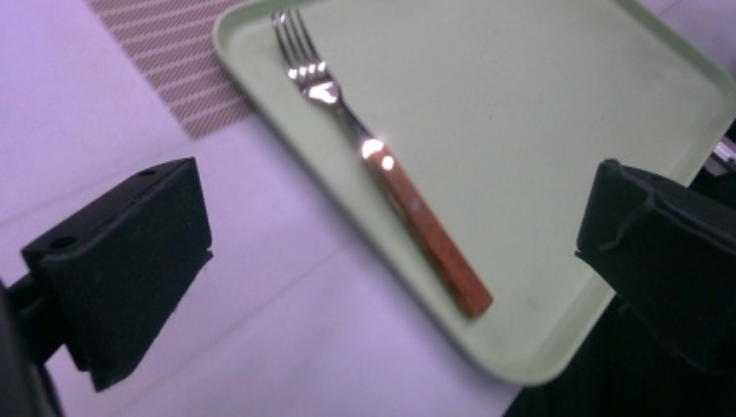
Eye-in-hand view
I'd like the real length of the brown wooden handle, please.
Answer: about 0.103 metres
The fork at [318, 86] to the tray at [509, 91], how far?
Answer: about 0.139 metres
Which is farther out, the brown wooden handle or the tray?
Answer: the tray
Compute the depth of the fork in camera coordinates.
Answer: about 0.228 metres
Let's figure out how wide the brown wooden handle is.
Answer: about 0.015 metres
